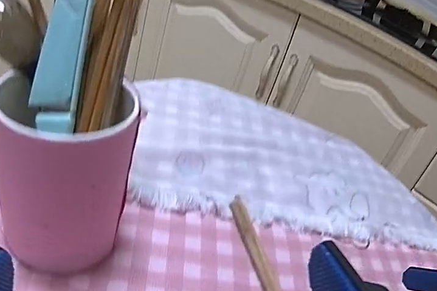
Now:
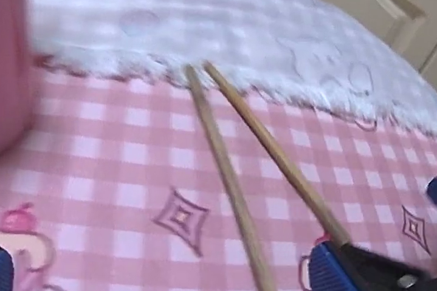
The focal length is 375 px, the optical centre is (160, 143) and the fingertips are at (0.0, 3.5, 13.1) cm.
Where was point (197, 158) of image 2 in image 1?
[235, 274]
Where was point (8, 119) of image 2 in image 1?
[105, 243]
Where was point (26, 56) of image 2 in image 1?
[123, 203]
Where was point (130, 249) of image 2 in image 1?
out of view
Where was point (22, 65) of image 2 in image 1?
[122, 208]
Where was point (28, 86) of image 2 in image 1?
[118, 219]
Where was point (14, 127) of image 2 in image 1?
[107, 247]
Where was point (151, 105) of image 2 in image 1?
[201, 233]
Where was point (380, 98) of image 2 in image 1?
[374, 221]
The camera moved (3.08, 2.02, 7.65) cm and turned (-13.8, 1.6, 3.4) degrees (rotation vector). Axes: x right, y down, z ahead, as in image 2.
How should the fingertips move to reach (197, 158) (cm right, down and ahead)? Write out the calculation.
Match in image 1: (235, 274)
Lens distortion: too large to triangulate
Depth ≈ 18.9 cm
Right of the camera = (x - centre x) * depth / focal length = (197 - 160) * 18.9 / 375 = 1.9 cm
Down from the camera = (y - centre y) * depth / focal length = (158 - 143) * 18.9 / 375 = 0.8 cm
Offset = (right, down, depth) - fingertips = (1.9, 0.8, 18.9) - (0.0, 3.5, 13.1) = (1.9, -2.7, 5.8) cm
Would closing now pinch that exact spot? no
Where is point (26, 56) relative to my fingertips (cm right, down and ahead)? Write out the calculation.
Match in image 1: (123, 203)
Lens distortion: too large to triangulate
Depth ≈ 15.6 cm
Right of the camera ≈ -5.9 cm
Down from the camera ≈ -3.9 cm
Offset = (right, down, depth) - fingertips = (-5.9, -3.9, 15.6) - (0.0, 3.5, 13.1) = (-5.9, -7.4, 2.5) cm
Would closing now pinch that exact spot? no
